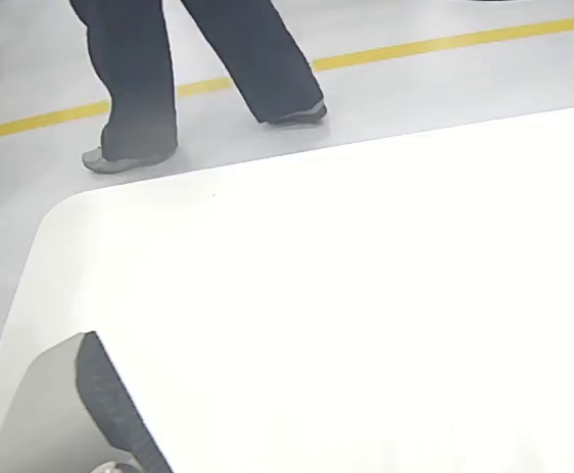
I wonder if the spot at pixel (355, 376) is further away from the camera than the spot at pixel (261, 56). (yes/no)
no

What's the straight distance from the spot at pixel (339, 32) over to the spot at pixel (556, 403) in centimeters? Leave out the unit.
207.0

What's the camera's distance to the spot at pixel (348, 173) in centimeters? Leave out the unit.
35.3

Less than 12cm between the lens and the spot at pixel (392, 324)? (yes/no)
no

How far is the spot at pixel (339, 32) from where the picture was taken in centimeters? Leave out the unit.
208.4

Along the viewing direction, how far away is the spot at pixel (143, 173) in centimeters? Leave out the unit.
165.2

